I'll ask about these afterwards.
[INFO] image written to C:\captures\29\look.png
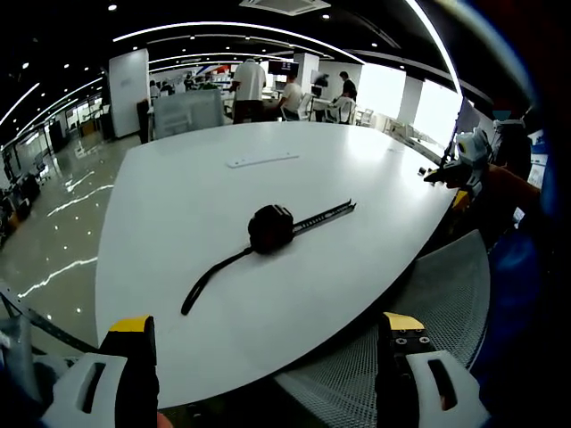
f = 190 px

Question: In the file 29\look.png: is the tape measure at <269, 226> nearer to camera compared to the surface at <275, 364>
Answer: No

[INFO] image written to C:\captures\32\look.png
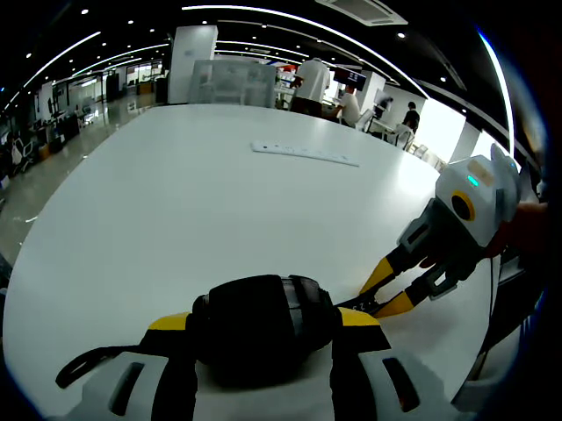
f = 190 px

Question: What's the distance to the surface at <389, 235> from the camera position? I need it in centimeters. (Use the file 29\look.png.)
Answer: 42.8 cm

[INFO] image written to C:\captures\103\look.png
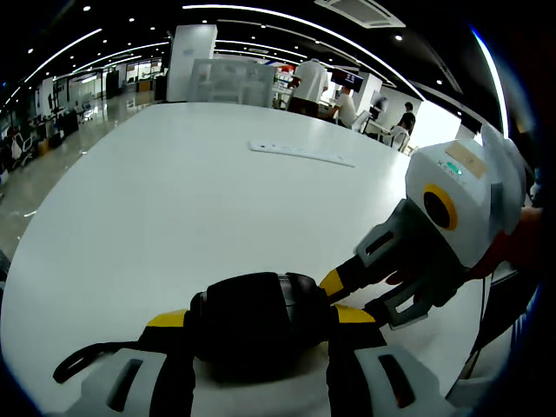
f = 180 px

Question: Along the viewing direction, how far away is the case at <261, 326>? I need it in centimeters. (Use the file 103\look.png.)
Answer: 6.6 cm

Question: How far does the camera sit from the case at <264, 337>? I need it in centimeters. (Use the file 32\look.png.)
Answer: 7.1 cm

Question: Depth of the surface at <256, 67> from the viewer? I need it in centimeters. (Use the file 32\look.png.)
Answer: 78.3 cm

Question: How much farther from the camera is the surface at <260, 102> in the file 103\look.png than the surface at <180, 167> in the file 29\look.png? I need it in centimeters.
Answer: 30.2 cm

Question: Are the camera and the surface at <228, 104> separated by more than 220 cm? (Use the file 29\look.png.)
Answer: Yes

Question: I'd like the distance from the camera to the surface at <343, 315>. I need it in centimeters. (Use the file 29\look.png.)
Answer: 27.7 cm

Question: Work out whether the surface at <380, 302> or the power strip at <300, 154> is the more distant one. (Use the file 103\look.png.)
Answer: The power strip at <300, 154>

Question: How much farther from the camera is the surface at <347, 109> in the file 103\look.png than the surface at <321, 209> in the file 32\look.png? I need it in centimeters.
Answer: 253.4 cm

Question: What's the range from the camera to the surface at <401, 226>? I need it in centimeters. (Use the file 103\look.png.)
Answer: 12.6 cm

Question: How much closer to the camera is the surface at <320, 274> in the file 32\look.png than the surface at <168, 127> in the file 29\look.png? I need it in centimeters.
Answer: 75.0 cm

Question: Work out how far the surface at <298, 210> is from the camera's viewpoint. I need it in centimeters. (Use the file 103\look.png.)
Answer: 25.6 cm

